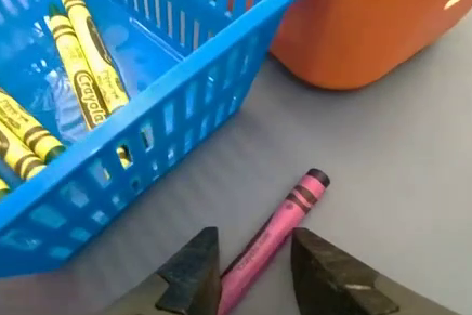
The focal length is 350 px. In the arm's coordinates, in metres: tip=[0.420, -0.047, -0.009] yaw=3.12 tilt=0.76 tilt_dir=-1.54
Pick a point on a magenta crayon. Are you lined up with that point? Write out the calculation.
Magenta crayon: at (273, 227)
Going straight down, the gripper lands at: (257, 249)
Offset right in the image: about 0.004 m
Offset up in the image: about 0.004 m
Image right, in the arm's axes = (cos(yaw), sin(yaw)) = (cos(3.12), sin(3.12)) = (-1.000, 0.022)
Image up, in the arm's axes = (-sin(yaw), cos(yaw)) = (-0.022, -1.000)
Move = offset right * image right + offset up * image up = 0.004 * (-1.000, 0.022) + 0.004 * (-0.022, -1.000) = (-0.004, -0.004) m
New position = tip + move = (0.420, -0.047) + (-0.004, -0.004) = (0.416, -0.051) m
Length of the move = sqrt((-0.004)^2 + (-0.004)^2) = 0.006 m
Lined up (within 0.02 m)? 0.006 < 0.02, so yes
